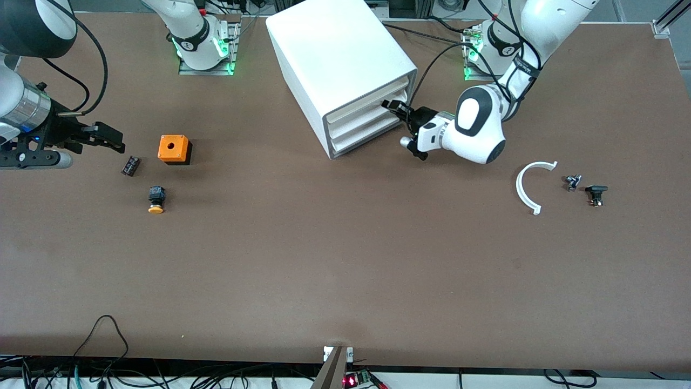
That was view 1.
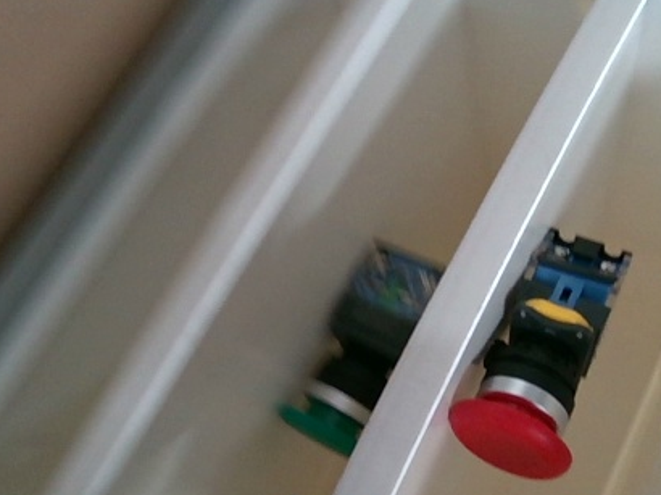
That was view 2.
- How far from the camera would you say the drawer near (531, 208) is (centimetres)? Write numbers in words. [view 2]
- Sixteen centimetres.
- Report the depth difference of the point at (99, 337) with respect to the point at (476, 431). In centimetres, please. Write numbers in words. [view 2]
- Three centimetres.
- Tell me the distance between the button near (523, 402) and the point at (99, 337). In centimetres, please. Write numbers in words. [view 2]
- Thirteen centimetres.
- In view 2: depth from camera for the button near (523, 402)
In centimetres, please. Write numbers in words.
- Seventeen centimetres.
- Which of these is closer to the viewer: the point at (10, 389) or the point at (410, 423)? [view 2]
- The point at (410, 423).
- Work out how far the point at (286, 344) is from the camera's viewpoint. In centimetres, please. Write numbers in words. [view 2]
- Twenty-two centimetres.
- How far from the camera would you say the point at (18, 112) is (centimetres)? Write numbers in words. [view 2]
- Twenty centimetres.
